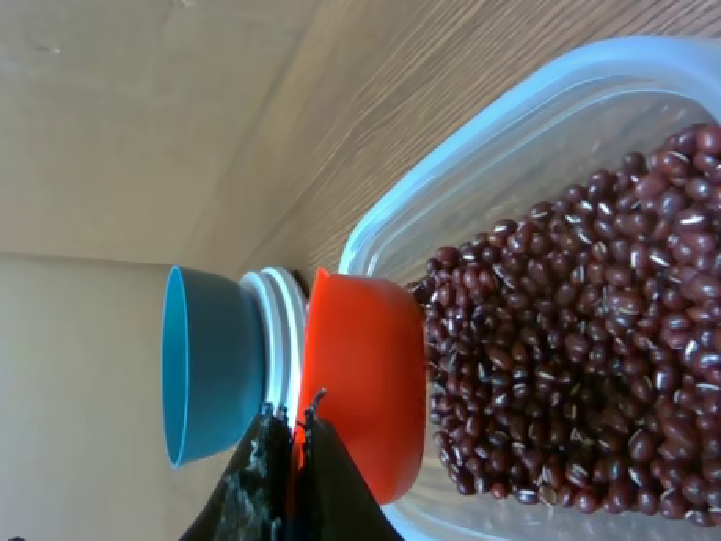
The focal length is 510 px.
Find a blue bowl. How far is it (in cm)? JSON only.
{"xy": [212, 335], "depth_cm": 37.8}
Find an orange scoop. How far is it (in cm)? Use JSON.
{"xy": [363, 318], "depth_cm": 12.2}
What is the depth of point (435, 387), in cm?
19.8
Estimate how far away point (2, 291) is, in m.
1.098
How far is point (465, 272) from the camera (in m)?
0.189
